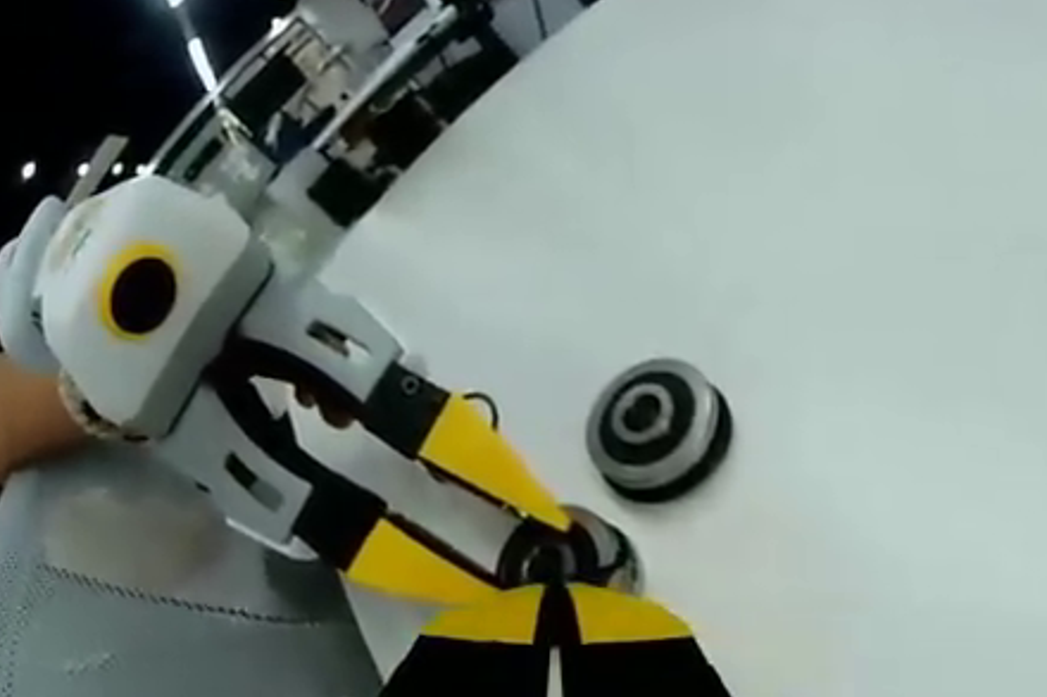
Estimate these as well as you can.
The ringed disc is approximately four centimetres in width.
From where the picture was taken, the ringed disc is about fourteen centimetres away.
